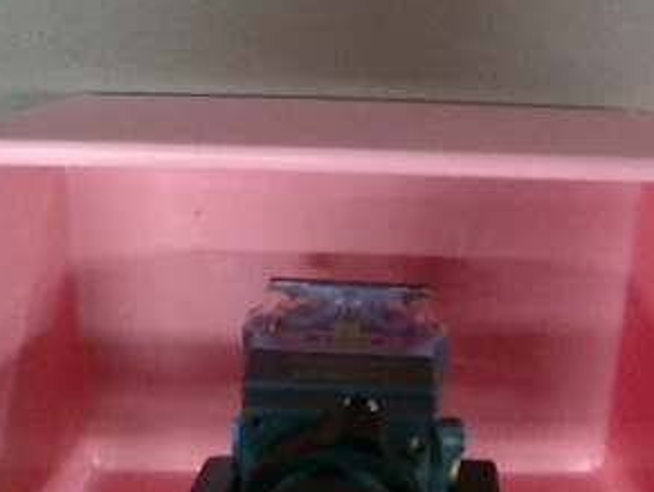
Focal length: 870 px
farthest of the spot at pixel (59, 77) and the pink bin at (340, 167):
The spot at pixel (59, 77)
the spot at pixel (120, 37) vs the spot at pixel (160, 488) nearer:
The spot at pixel (120, 37)
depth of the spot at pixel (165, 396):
21.6cm
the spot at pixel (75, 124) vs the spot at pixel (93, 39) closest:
The spot at pixel (75, 124)
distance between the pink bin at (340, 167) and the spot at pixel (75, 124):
4.9cm
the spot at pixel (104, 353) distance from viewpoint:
21.2cm
